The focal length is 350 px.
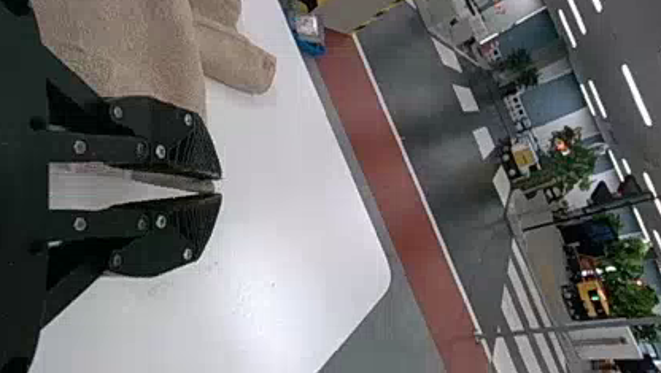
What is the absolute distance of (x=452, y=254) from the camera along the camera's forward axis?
10.285 feet

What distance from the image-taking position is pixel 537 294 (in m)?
5.645

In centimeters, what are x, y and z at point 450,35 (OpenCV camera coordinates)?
(265.0, -333.7, 750.9)

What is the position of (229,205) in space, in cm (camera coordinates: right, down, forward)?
(-9.3, 1.7, 31.9)

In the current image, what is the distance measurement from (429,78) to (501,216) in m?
2.576

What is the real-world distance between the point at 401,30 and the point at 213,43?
15.576 ft

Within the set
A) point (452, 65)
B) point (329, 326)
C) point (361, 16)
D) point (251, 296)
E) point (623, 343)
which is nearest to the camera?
point (251, 296)

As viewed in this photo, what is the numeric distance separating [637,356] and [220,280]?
292.90 inches

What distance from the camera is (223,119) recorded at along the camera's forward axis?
349 mm

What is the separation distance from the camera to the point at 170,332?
24.1 cm

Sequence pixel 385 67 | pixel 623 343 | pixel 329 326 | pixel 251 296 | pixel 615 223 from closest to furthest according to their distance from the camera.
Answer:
pixel 251 296 → pixel 329 326 → pixel 385 67 → pixel 623 343 → pixel 615 223

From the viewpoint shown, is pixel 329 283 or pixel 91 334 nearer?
pixel 91 334

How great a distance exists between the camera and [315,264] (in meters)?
0.381

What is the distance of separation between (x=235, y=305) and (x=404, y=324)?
6.456 ft

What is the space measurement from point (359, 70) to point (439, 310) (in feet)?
6.561

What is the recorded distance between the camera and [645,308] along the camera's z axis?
7.683 metres

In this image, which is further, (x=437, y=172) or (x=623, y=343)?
(x=623, y=343)

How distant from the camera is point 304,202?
40.3 cm

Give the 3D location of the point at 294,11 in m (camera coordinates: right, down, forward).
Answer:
(-0.219, -1.071, 2.101)

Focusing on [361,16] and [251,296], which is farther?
[361,16]

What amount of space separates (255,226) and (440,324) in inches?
97.27

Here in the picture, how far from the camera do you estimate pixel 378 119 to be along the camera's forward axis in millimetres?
2839

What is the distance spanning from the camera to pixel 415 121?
3643 millimetres
